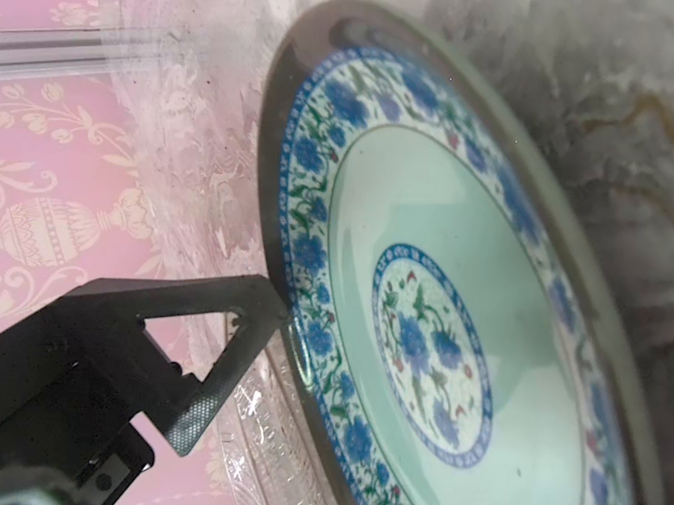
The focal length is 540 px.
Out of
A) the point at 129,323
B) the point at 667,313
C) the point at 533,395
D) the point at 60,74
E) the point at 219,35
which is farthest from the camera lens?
the point at 60,74

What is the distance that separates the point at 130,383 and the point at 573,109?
18.0 cm

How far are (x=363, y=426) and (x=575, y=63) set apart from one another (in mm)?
124

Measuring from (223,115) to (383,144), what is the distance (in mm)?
172

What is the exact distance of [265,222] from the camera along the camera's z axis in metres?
0.18

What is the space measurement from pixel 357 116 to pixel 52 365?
0.445 feet

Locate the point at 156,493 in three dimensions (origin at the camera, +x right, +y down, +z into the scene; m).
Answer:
(-0.216, 0.283, 0.741)

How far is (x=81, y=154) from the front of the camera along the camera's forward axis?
0.79 meters

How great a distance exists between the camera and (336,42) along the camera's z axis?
0.379ft

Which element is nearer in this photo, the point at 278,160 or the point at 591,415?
the point at 591,415

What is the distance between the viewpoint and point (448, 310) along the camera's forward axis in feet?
0.38

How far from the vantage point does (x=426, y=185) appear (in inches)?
4.42

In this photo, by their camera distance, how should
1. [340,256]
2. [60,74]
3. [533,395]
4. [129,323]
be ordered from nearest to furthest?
[533,395]
[340,256]
[129,323]
[60,74]

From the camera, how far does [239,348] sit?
0.621ft

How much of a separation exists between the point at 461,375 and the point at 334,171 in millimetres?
59

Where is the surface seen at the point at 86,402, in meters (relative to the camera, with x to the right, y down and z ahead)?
(-0.083, 0.049, 0.210)

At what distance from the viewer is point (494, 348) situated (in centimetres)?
10.4

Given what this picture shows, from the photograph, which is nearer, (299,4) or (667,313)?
(667,313)

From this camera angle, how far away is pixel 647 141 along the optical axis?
2.66 inches

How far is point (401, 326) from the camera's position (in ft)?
0.45

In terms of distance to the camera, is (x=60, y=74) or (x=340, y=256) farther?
(x=60, y=74)

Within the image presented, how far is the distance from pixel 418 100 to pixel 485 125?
0.083 feet

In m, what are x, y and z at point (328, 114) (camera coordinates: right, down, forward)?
(-0.001, -0.031, 0.134)
